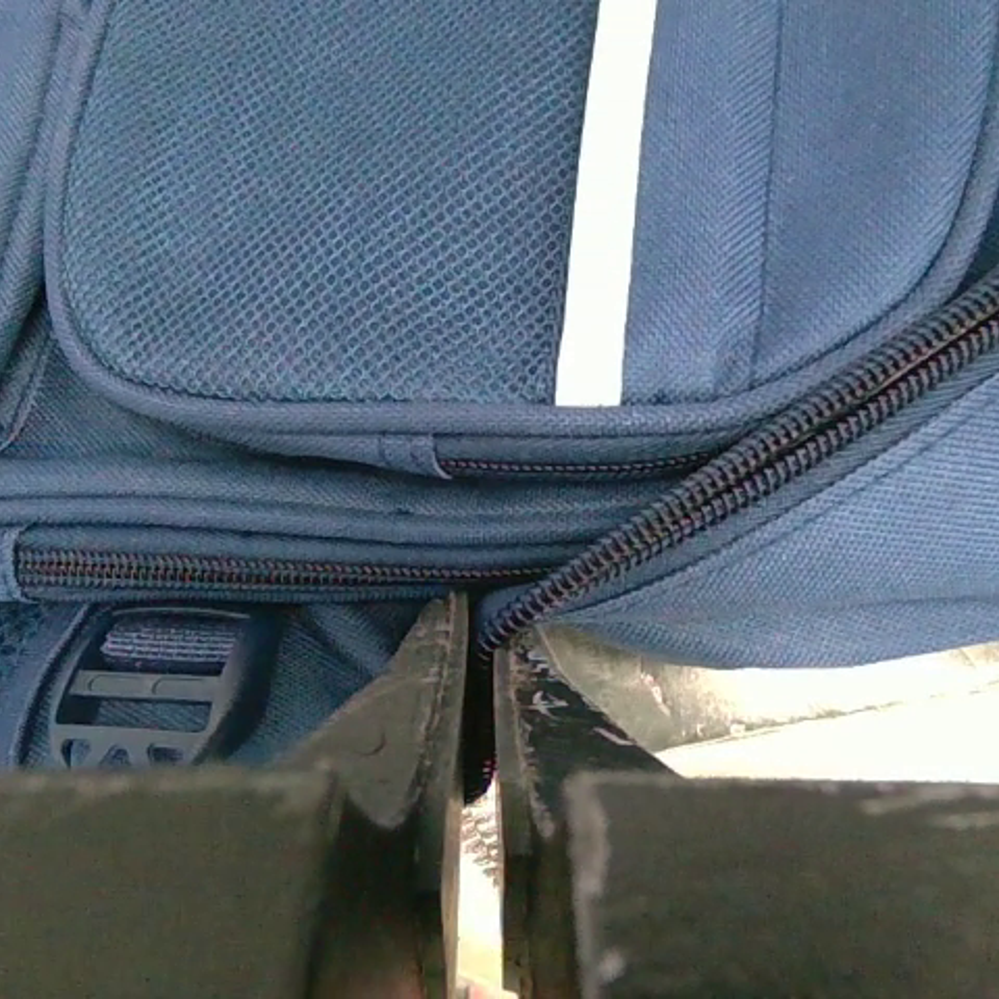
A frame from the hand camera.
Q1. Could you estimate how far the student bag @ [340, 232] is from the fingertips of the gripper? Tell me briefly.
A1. Measured from the fingertips, the student bag @ [340, 232] is 65 mm away.

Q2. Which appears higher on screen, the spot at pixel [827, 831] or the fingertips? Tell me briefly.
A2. The fingertips are higher in the image.

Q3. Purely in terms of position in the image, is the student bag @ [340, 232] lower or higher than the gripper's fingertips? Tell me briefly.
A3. The student bag @ [340, 232] is higher in the image.

